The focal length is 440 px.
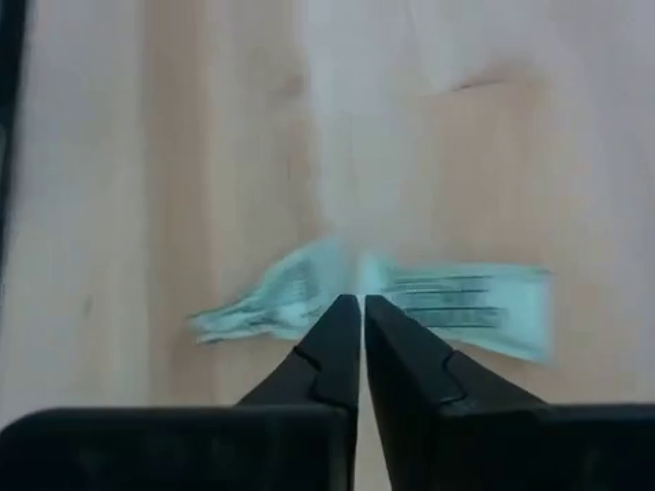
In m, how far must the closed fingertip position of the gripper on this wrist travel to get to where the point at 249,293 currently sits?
0.06

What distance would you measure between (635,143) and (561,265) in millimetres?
50

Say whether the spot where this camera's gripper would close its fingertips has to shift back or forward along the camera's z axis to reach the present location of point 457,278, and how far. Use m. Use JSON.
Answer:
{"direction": "forward", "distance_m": 0.038}

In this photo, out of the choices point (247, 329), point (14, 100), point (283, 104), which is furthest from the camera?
point (14, 100)

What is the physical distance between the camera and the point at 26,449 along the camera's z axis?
1.32 inches

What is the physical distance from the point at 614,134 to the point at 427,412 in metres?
0.14

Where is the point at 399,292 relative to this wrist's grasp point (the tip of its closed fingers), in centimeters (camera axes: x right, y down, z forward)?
(1.3, -0.2, 3.9)

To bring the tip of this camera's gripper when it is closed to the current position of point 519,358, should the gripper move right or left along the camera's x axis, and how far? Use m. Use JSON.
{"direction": "right", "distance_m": 0.049}

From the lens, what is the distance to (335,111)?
0.18 metres

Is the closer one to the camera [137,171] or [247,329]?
[247,329]

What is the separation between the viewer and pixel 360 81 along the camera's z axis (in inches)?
6.99

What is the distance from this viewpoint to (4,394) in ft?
0.56

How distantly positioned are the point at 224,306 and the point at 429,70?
0.394ft

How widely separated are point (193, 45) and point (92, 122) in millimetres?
57

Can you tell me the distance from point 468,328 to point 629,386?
5.0 cm

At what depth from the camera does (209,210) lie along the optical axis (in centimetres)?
17.5

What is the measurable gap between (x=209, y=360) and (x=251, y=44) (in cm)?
13.4

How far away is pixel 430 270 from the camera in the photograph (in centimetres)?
15.0

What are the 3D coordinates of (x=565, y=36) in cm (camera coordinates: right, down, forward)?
(9.0, -7.9, 16.6)

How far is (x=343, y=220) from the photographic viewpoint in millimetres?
163

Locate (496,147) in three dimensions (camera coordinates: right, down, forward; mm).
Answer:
(61, -35, 159)

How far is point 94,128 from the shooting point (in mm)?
198

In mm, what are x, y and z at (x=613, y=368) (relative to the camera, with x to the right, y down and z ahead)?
(87, 38, 134)

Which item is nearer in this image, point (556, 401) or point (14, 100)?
point (556, 401)

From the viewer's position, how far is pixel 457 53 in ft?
0.56

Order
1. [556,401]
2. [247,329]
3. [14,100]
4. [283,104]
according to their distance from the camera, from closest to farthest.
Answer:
[556,401]
[247,329]
[283,104]
[14,100]
